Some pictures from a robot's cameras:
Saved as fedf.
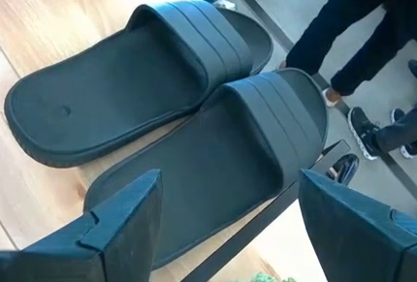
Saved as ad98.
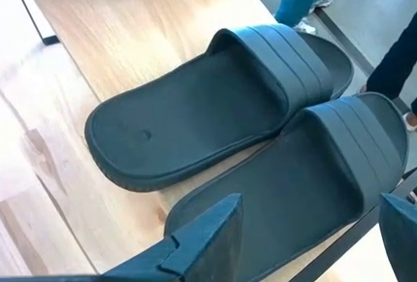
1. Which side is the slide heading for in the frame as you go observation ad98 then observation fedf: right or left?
Left
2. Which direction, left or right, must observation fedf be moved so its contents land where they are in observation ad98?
Right
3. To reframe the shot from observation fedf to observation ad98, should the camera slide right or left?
Left
